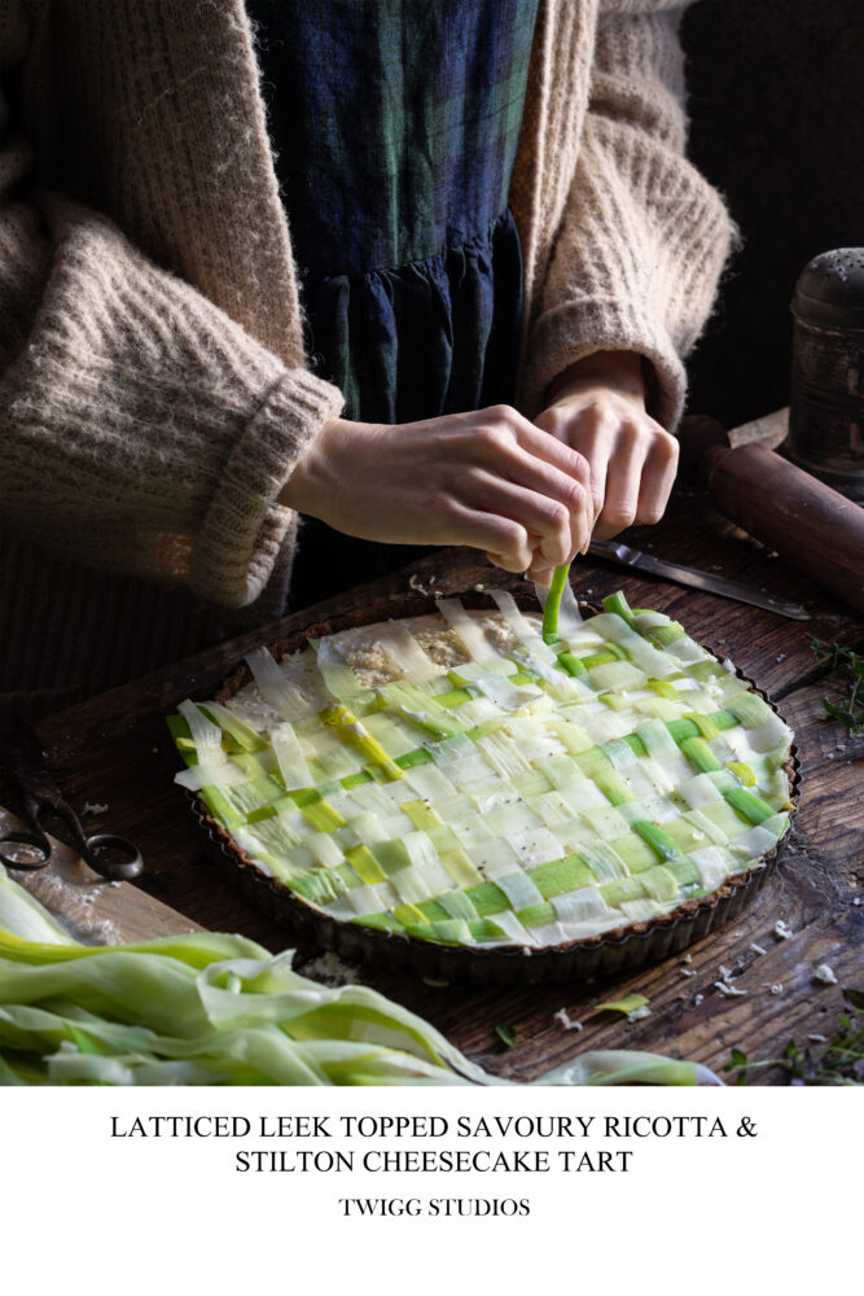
In real life, the latticed leek tart is about 25.4 centimetres long.
The z-distance from the camera to the knife blade is 97.8 centimetres.
By my estimate, the latticed leek tart is 82.1 centimetres from the camera.
The actual distance between the knife blade at pixel column 697, row 579 and the latticed leek tart at pixel column 491, row 774 is close to 21.0 centimetres.
